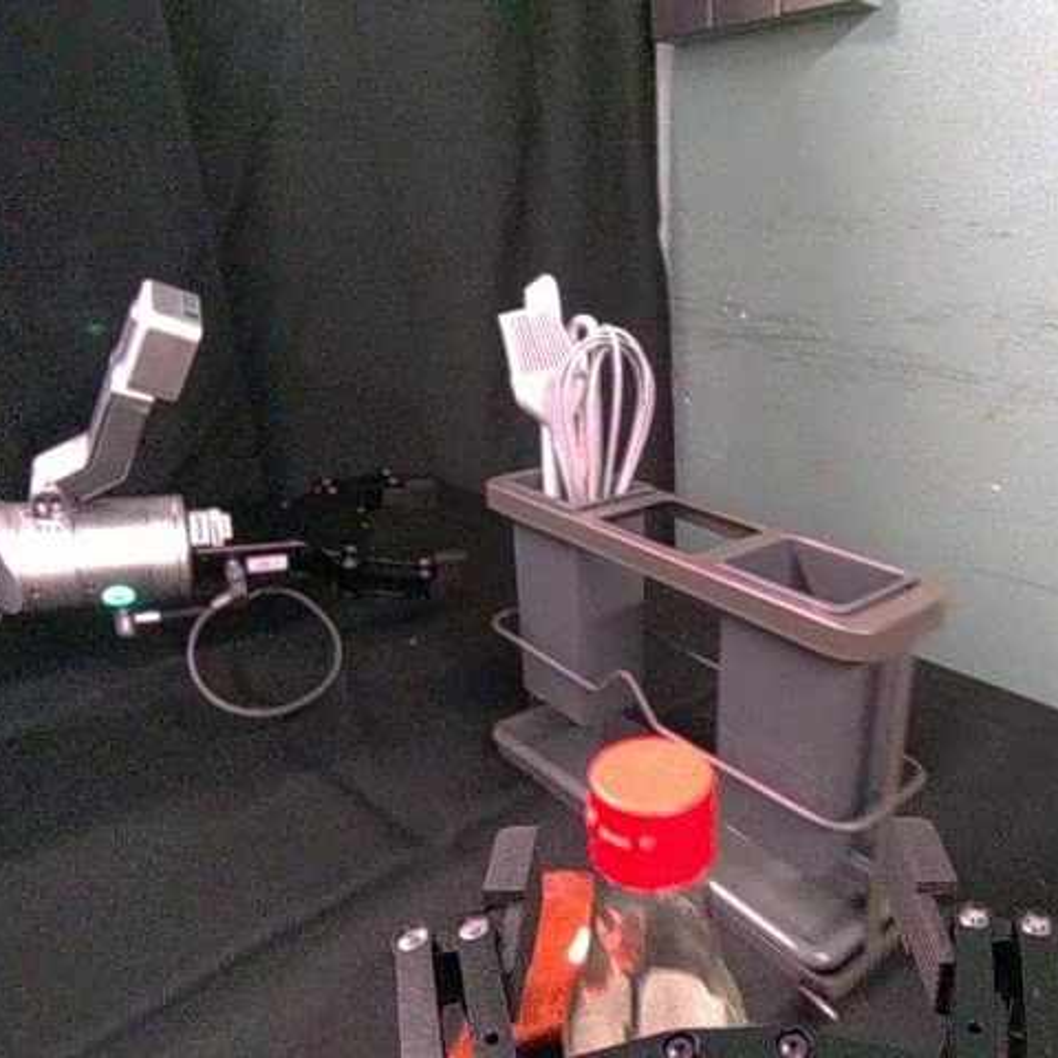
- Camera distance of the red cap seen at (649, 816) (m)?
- ~0.186 m
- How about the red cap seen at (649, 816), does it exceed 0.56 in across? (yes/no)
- Yes
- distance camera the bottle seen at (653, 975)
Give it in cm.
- ~20.0 cm
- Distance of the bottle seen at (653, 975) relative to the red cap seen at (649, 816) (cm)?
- ~4.4 cm
